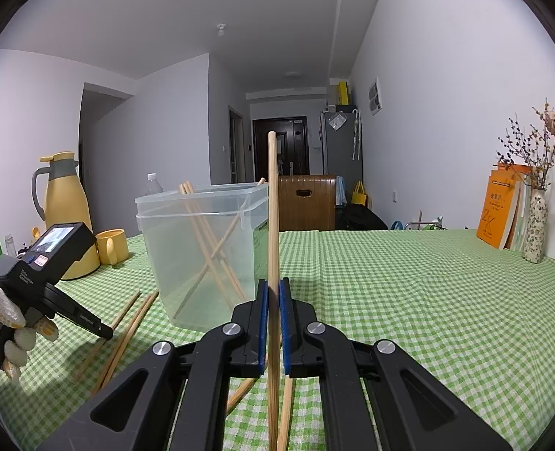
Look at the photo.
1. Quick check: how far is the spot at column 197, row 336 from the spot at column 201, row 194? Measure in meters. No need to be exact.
0.18 m
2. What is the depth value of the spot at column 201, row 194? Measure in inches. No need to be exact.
8 in
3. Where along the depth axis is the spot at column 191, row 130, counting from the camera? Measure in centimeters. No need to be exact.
260 cm
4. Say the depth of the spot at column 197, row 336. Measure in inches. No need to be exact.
10 in
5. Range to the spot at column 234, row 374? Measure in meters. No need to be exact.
0.07 m
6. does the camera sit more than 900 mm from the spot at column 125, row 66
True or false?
True
